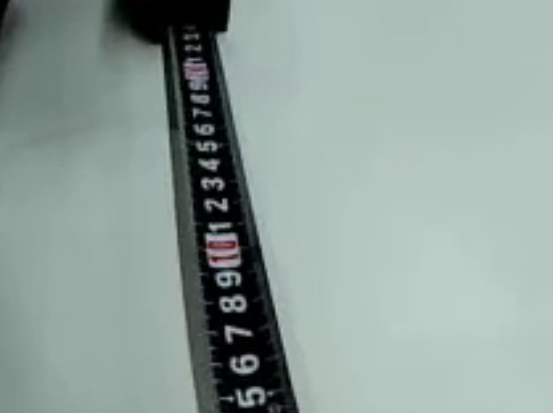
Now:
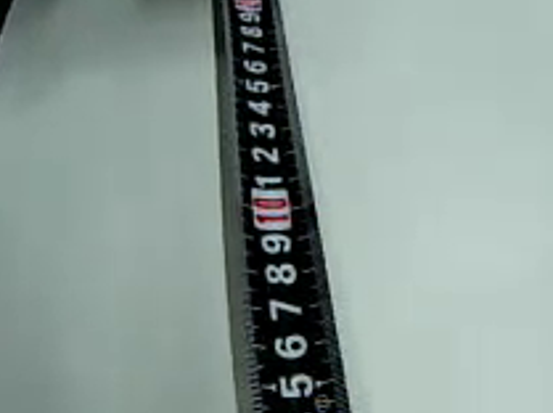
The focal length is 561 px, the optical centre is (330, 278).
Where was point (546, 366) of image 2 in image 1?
[474, 350]
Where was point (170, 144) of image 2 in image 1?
[130, 187]
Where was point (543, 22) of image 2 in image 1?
[456, 60]
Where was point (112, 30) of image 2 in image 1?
[73, 92]
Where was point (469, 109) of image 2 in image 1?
[391, 140]
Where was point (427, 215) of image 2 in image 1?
[357, 232]
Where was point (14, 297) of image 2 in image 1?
out of view
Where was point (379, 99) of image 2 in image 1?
[311, 138]
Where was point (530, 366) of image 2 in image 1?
[460, 351]
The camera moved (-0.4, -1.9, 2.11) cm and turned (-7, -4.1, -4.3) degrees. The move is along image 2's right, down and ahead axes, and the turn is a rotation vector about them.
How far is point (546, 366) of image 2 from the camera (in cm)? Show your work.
Match in image 1: (474, 350)
Lens distortion: too large to triangulate
Estimated depth: about 14.7 cm
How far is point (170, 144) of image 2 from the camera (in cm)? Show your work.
Match in image 1: (130, 187)
Lens distortion: too large to triangulate
Estimated depth: about 17.8 cm
